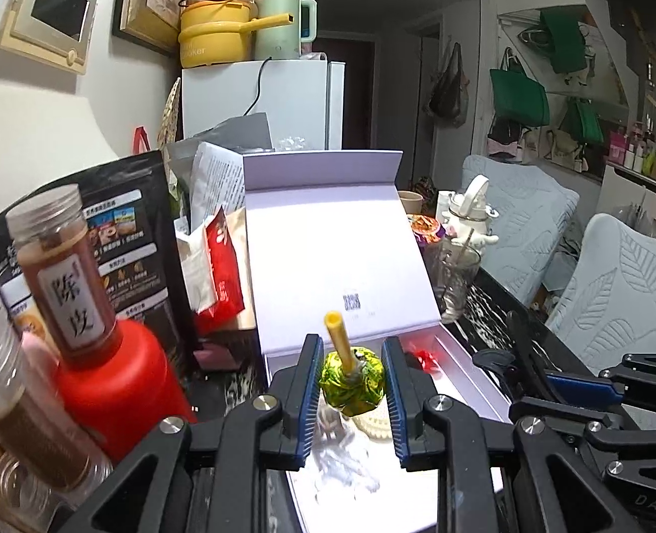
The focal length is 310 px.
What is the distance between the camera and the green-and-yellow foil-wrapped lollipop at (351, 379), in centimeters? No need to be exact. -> 10 centimeters
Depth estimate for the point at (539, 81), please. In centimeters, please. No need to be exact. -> 150 centimeters
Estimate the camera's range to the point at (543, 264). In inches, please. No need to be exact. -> 25 inches
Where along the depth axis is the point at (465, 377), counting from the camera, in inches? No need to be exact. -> 13 inches
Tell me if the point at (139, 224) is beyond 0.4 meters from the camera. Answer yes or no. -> no
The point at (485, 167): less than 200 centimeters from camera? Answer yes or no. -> yes
